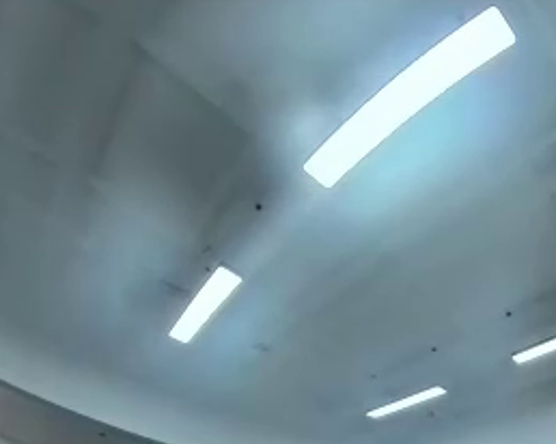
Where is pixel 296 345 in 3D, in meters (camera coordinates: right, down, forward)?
(0.161, 1.501, 3.967)

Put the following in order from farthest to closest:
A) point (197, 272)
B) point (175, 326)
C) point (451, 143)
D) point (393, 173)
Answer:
point (197, 272) → point (175, 326) → point (393, 173) → point (451, 143)

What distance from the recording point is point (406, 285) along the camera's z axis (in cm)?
305.3

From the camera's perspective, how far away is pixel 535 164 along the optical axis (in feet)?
6.855

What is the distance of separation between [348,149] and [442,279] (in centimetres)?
188.7

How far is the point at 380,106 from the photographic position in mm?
1567

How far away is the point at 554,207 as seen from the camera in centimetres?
215.1

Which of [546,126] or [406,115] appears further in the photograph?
[546,126]

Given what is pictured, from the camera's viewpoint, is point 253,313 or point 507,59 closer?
point 507,59

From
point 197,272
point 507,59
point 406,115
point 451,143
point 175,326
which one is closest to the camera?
point 406,115

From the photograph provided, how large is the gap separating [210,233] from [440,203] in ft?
7.027

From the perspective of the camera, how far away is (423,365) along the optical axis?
3620mm

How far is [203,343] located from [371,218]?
280.4cm

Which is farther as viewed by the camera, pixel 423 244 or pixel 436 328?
pixel 436 328

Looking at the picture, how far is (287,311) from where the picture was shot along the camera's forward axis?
3.702 meters

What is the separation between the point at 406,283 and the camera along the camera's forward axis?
9.958 feet

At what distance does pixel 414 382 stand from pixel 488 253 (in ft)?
7.734

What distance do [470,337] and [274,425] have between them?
3.046 metres

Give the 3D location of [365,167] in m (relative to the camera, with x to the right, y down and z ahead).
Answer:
(0.647, -0.448, 2.623)

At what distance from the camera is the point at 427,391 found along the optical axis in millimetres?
3084

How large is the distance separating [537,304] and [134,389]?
15.527 feet

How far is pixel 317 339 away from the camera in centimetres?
382.6

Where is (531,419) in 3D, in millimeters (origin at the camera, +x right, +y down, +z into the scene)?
(3100, 2381, 2711)
